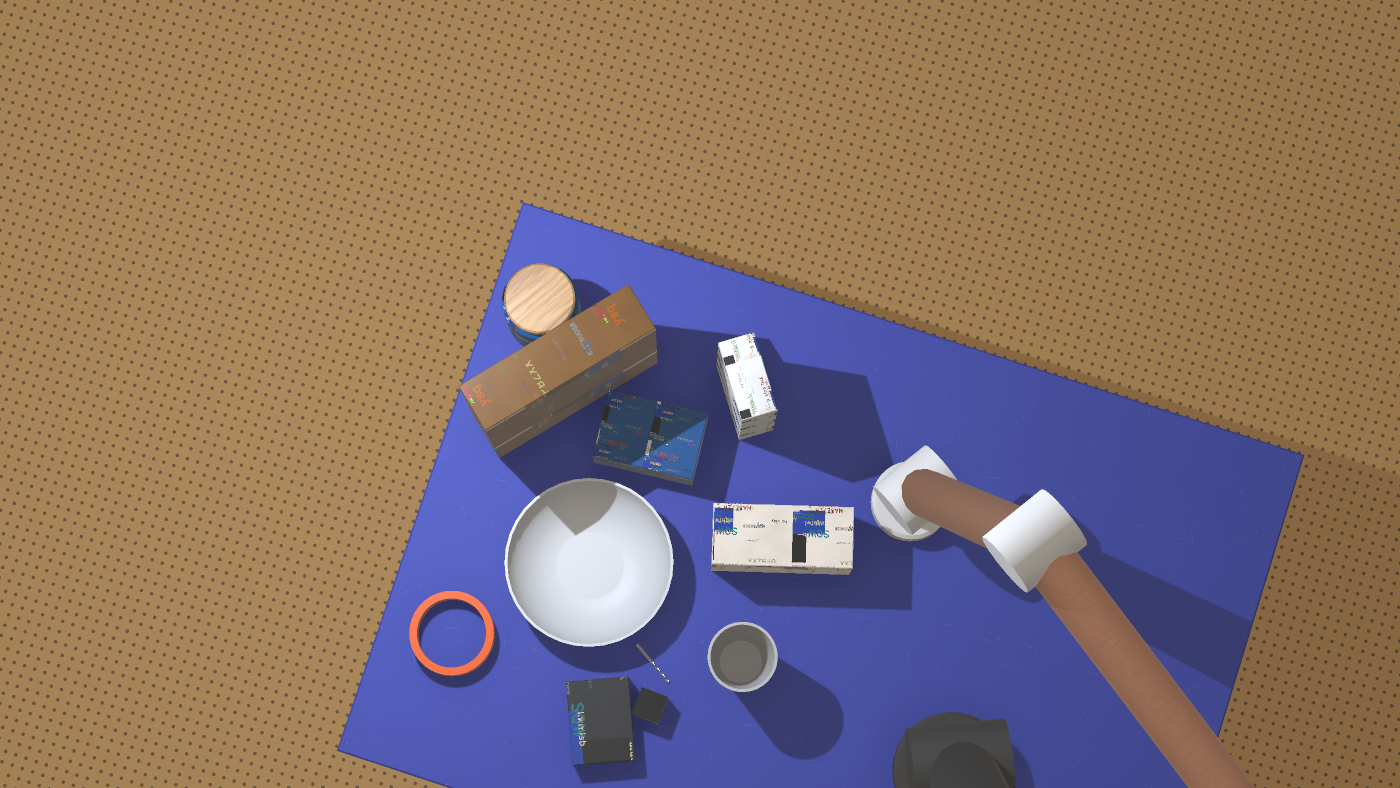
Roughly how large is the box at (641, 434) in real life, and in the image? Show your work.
Physical size ≈ 11.3 cm
Endpoints: (600, 425), (700, 449)
Size in the image = √((700 - 600)² + (449 - 425)²) = 103 px
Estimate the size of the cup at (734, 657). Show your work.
Physical size ≈ 7.9 cm
Endpoints: (708, 657), (777, 657)
Size in the image = 777 - 708 = 69 px
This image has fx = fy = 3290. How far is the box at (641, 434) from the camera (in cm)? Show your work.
Depth = focal length · physical size / size in the image = 3290 · 11.3 / 103 = 360.9 cm
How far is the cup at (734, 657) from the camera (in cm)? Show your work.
Depth = focal length · physical size / size in the image = 3290 · 7.9 / 69 = 376.7 cm
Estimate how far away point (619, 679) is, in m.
3.59
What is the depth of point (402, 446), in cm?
426.7
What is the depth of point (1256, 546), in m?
3.65
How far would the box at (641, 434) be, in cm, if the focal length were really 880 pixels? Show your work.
Depth = focal length · physical size / size in the image = 880 · 11.3 / 103 = 96.5 cm
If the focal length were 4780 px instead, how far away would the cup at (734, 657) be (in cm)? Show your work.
Depth = focal length · physical size / size in the image = 4780 · 7.9 / 69 = 547.3 cm
